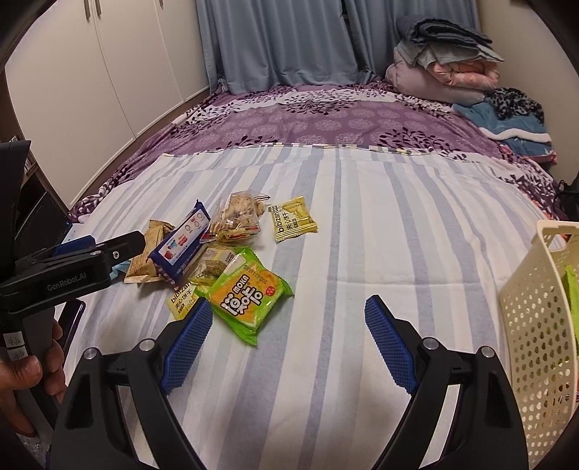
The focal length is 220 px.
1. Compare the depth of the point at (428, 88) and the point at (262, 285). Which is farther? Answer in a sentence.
Of the two, the point at (428, 88) and the point at (262, 285), the farther is the point at (428, 88).
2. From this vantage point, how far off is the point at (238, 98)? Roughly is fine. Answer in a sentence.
From where the picture was taken, the point at (238, 98) is about 1114 mm away.
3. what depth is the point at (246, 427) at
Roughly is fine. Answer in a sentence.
Seen from the camera, the point at (246, 427) lies at a depth of 141 mm.
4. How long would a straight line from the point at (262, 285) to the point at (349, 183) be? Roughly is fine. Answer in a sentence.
A string stretched from the point at (262, 285) to the point at (349, 183) would measure 235 mm.
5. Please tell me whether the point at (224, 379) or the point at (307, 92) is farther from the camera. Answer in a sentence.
Comparing how far the point at (224, 379) and the point at (307, 92) are from the camera, the farther is the point at (307, 92).
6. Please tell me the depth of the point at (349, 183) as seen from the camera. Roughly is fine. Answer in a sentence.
In camera coordinates, the point at (349, 183) has a depth of 353 mm.
